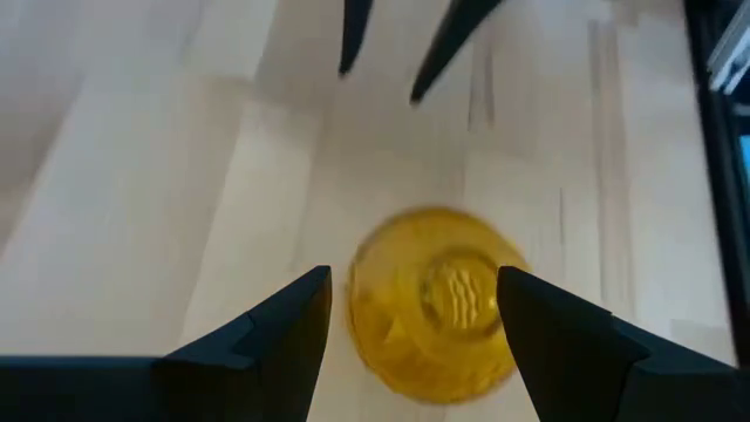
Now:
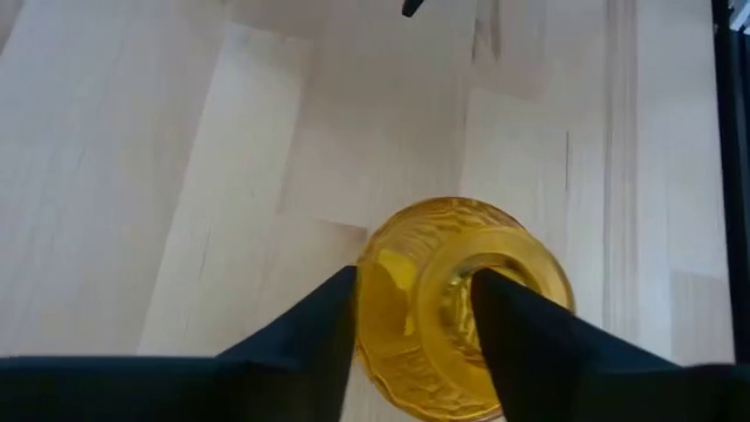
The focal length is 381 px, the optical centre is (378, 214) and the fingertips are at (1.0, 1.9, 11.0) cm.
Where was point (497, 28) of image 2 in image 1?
[491, 98]
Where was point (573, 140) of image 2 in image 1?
[566, 197]
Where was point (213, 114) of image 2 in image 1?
[233, 182]
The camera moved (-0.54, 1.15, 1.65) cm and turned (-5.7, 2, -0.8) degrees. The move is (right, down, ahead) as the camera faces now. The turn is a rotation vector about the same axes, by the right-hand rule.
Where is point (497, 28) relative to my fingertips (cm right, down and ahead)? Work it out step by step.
In image 1: (491, 98)
Lens distortion: small
With the camera's turn undone = (491, 98) rotated by (5.7, -2, 0.8) degrees = (482, 58)
Disparity in y = 58 - 28 = 30 px
Pixels from centre = 58 - 214 = -156 px
Depth = (focal length * move down - pixels from centre * move ahead) / disparity = (381 * 1.15 - (-156) * 1.65) / 30 = (438.15 - (-257.4)) / 30 = 695.55 / 30 = 23.2 cm
Right of the camera = (x - centre x) * depth / focal length = (497 - 378) * 23.2 / 381 = 7.2 cm
Down from the camera = (y - centre y) * depth / focal length = (28 - 214) * 23.2 / 381 = -11.3 cm
From the fingertips = (right, down, depth) - fingertips = (7.2, -11.3, 23.2) - (1.0, 1.9, 11.0) = (6.2, -13.2, 12.2) cm
Between the fingers? no
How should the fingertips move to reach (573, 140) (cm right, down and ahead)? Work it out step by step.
In image 1: (566, 197)
Lens distortion: small
With the camera's turn undone = (566, 197) rotated by (5.7, -2, 0.8) degrees = (552, 162)
Disparity in y = 162 - 140 = 22 px
Pixels from centre = 162 - 214 = -52 px
Depth = (focal length * move down - pixels from centre * move ahead) / disparity = (381 * 1.15 - (-52) * 1.65) / 22 = (438.15 - (-85.8)) / 22 = 523.95 / 22 = 23.8 cm
Right of the camera = (x - centre x) * depth / focal length = (573 - 378) * 23.8 / 381 = 12.2 cm
Down from the camera = (y - centre y) * depth / focal length = (140 - 214) * 23.8 / 381 = -4.6 cm
From the fingertips = (right, down, depth) - fingertips = (12.2, -4.6, 23.8) - (1.0, 1.9, 11.0) = (11.2, -6.5, 12.8) cm
Between the fingers? no
